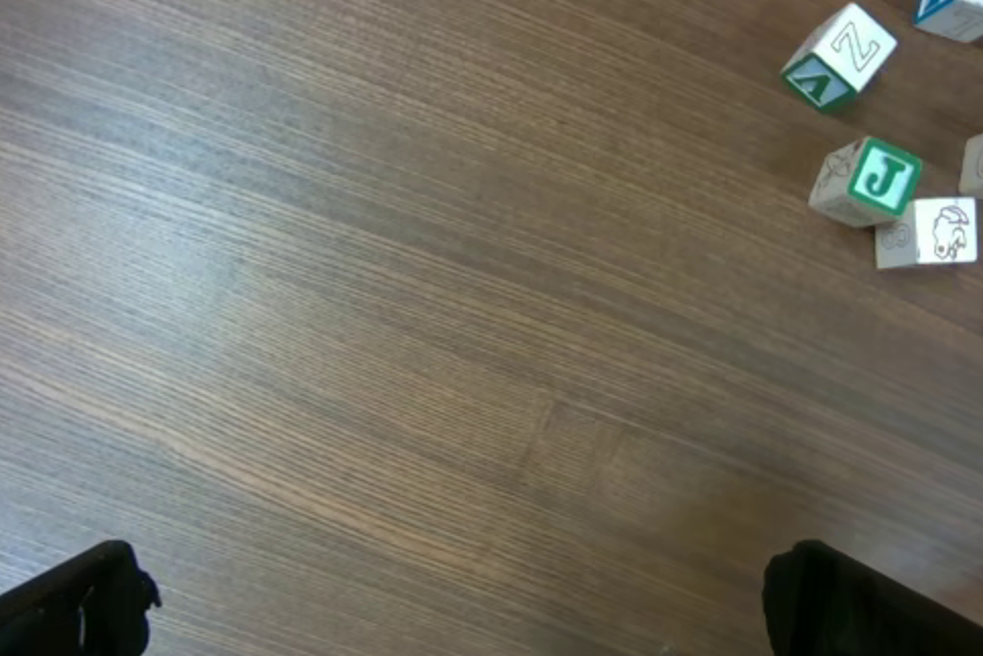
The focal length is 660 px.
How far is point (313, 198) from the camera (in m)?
0.316
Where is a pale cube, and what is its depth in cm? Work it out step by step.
Location: (845, 49)
Opposite edges: (811, 34), (866, 82)
Size in the image = √((866 - 811)² + (82 - 34)²) = 73 px
Actual size ≈ 3.4 cm
Distance from the camera = focal length · actual size / size in the image = 660 · 3.4 / 73 = 30.7 cm
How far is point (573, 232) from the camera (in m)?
0.326
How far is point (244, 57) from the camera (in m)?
0.313
